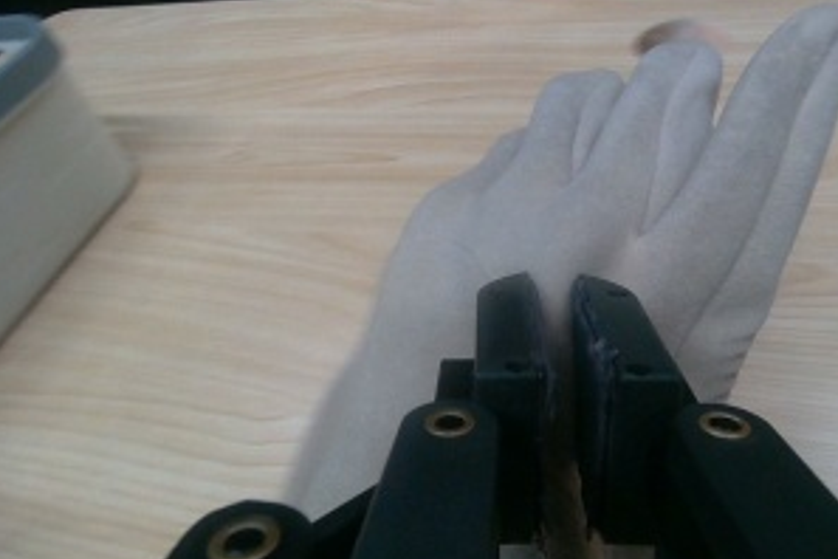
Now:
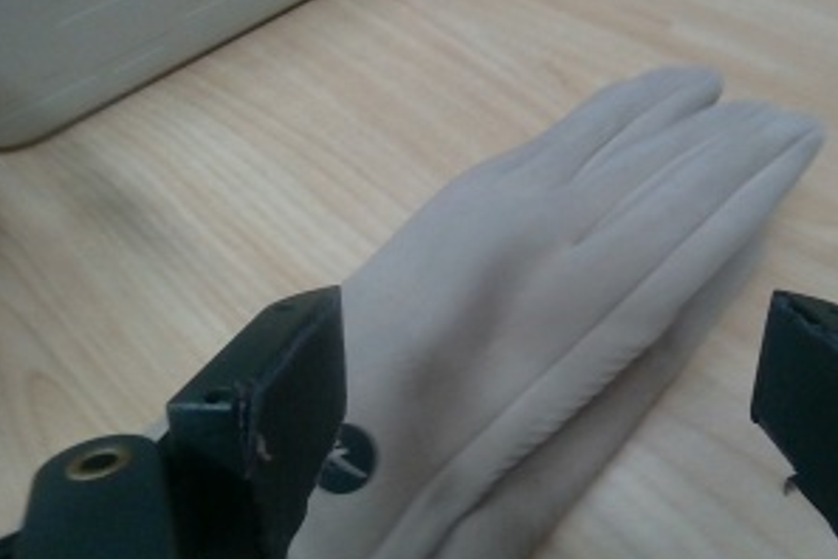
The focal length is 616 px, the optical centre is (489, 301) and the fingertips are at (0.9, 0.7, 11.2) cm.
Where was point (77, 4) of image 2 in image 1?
out of view
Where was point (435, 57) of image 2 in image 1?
[214, 270]
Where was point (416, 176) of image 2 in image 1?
[248, 386]
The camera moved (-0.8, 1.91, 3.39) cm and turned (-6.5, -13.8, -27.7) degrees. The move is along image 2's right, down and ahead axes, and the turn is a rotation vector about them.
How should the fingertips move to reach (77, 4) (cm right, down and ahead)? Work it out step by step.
Same point in image 1: out of view, so can't triangulate
Depth ≈ 24.2 cm
Right of the camera ≈ -16.4 cm
Down from the camera ≈ -11.8 cm
From the fingertips = (right, down, depth) − fingertips = (-16.4, -11.8, 24.2) − (0.9, 0.7, 11.2) = (-17.3, -12.5, 13.0) cm
Between the fingers? no
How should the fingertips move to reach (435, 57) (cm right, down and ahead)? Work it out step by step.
Same point in image 1: (214, 270)
Lens distortion: small
Without the rotation = (214, 270) rotated by (6.5, 13.8, 27.7) degrees = (427, 121)
Parallax in y = 121 − 57 = 64 px
Pixels from centre = 121 − 301 = -180 px
Depth = (focal length × move down − pixels from centre × move ahead) ÷ parallax = (616 × 1.91 − (-180) × 3.39) ÷ 64 = (1176.56 − (-610.2)) ÷ 64 = 1786.76 ÷ 64 = 27.9 cm
Right of the camera = (x − centre x) × depth ÷ focal length = (435 − 489) × 27.9 ÷ 616 = -2.4 cm
Down from the camera = (y − centre y) × depth ÷ focal length = (57 − 301) × 27.9 ÷ 616 = -11.1 cm
From the fingertips = (right, down, depth) − fingertips = (-2.4, -11.1, 27.9) − (0.9, 0.7, 11.2) = (-3.3, -11.8, 16.7) cm
Between the fingers? no
